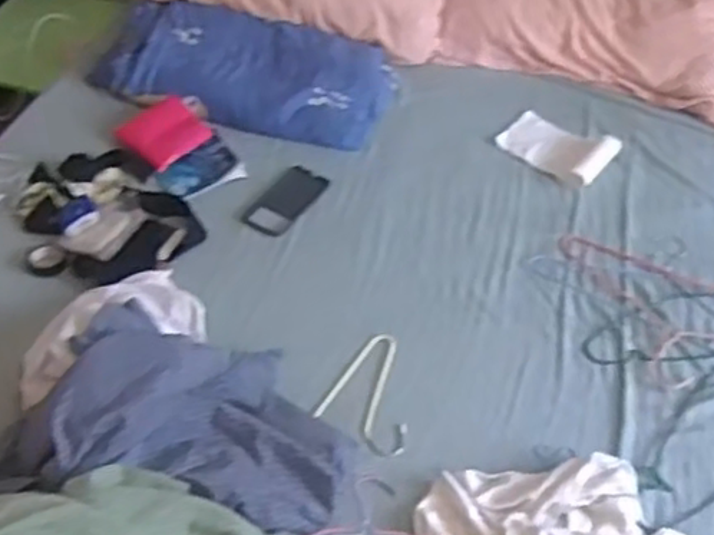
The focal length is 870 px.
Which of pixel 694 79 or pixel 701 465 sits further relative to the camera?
pixel 694 79

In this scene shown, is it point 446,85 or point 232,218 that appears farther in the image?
point 446,85

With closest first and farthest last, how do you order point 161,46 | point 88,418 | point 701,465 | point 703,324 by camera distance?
point 88,418 → point 701,465 → point 703,324 → point 161,46

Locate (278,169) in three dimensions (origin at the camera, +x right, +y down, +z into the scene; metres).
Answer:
(-0.140, -0.175, 1.550)

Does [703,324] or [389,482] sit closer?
[389,482]

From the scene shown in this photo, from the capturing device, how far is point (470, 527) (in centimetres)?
107.4

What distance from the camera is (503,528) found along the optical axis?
1.068m

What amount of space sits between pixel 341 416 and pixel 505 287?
0.363m

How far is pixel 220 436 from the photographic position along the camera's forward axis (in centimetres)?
110.6

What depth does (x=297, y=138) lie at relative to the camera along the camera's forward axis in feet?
5.217

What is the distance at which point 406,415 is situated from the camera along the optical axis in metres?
1.212

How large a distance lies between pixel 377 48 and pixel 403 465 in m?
0.942

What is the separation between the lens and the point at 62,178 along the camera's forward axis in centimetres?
146.7

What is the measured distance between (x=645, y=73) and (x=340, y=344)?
908mm

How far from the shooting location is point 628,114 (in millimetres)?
1714

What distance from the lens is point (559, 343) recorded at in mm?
1323

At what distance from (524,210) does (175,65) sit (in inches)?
28.32

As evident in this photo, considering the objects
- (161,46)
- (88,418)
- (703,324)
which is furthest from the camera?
(161,46)

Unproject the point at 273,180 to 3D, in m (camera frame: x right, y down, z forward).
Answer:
(-0.148, -0.155, 1.532)

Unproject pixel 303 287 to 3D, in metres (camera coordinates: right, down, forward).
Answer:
(-0.084, 0.031, 1.359)

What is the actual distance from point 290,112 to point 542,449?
0.764m

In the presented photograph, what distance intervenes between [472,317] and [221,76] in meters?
0.689

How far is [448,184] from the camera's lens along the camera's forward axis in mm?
1550
